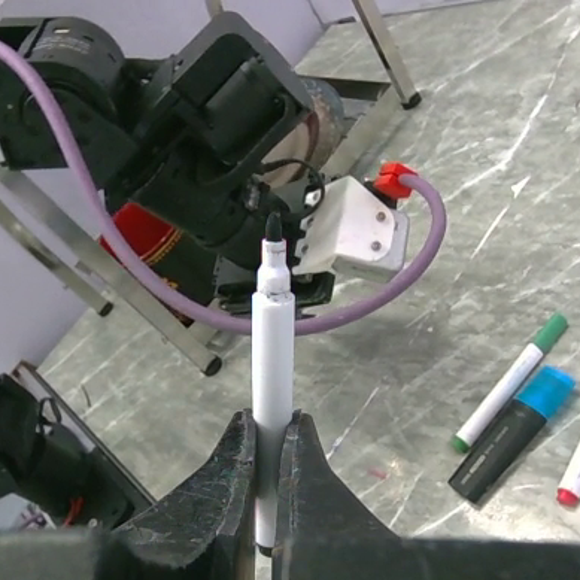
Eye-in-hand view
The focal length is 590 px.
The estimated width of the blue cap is 2 cm.
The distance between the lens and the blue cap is 39 cm.
